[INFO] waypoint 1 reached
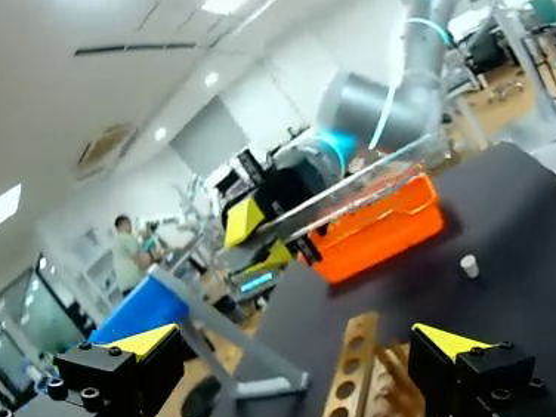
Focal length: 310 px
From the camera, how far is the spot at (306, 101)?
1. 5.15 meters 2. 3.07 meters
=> 1
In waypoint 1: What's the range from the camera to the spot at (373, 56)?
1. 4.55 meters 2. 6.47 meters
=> 1
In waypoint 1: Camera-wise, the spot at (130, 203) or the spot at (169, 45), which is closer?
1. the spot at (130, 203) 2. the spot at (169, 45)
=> 2
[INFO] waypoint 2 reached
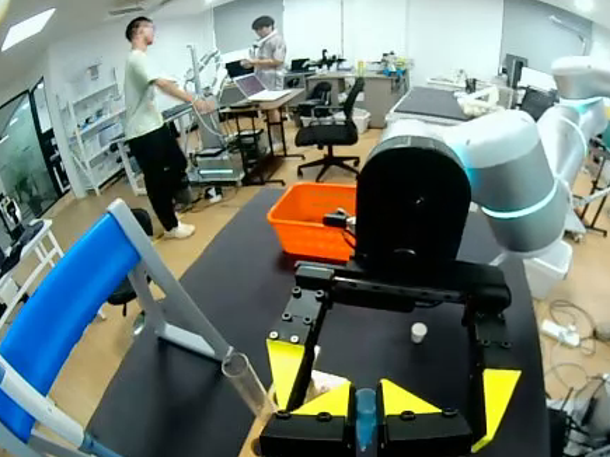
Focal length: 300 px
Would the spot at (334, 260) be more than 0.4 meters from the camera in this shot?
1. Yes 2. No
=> 1
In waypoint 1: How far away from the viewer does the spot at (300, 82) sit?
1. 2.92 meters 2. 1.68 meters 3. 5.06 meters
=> 3
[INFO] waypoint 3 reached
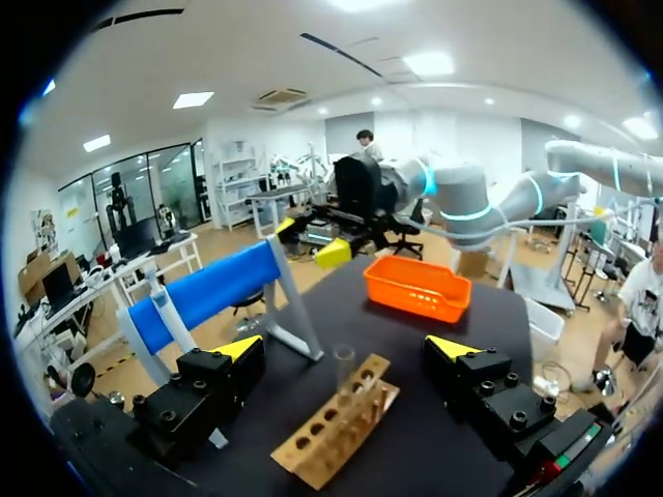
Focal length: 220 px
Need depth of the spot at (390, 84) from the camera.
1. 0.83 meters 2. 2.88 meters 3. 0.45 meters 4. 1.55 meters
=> 2
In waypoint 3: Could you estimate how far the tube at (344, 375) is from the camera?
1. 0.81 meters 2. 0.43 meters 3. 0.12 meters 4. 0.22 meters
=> 4
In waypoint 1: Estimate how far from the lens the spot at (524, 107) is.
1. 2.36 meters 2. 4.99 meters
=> 1
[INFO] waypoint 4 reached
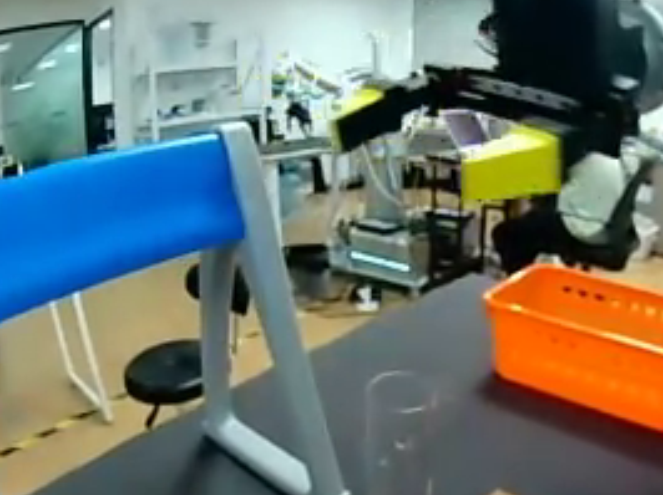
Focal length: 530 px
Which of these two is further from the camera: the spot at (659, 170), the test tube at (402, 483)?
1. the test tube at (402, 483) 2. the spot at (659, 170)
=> 2
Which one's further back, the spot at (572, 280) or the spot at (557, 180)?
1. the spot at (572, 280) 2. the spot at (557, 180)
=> 1
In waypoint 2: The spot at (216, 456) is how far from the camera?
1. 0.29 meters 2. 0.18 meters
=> 1
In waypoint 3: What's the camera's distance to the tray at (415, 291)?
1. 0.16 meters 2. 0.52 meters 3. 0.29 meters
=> 2
